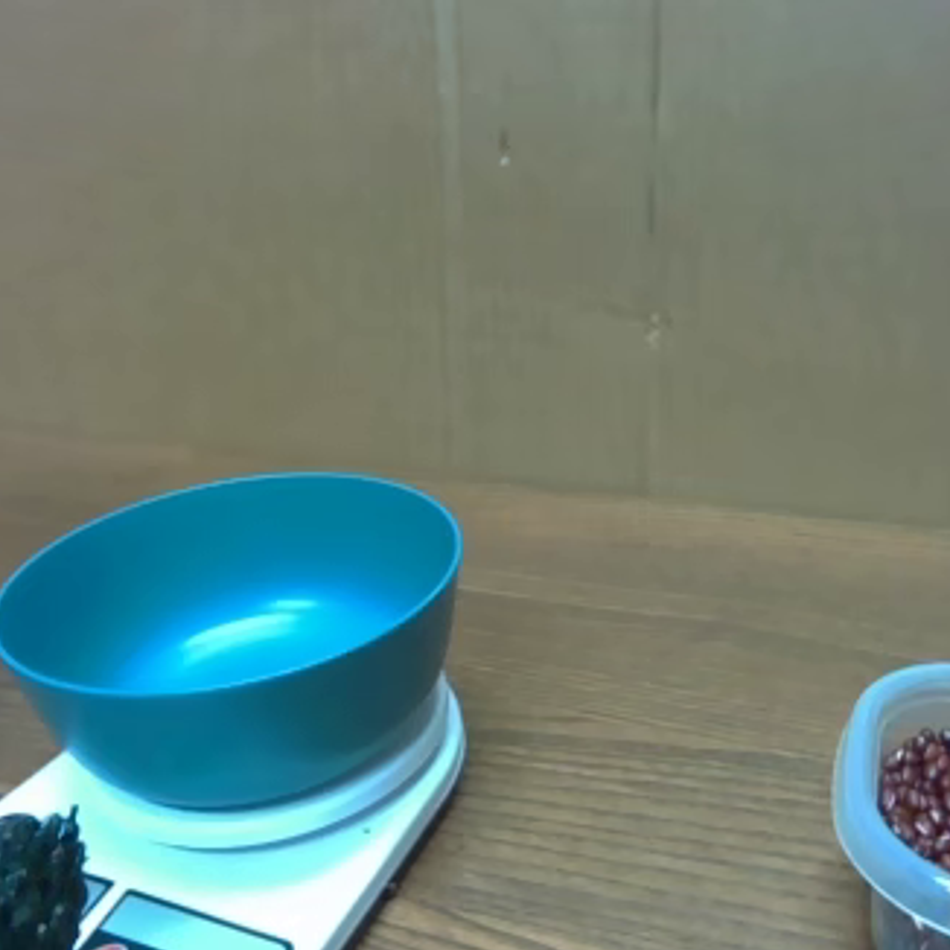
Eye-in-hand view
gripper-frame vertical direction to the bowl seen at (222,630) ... down
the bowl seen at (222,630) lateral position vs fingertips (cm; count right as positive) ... -14.7
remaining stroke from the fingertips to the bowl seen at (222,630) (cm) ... 28.9
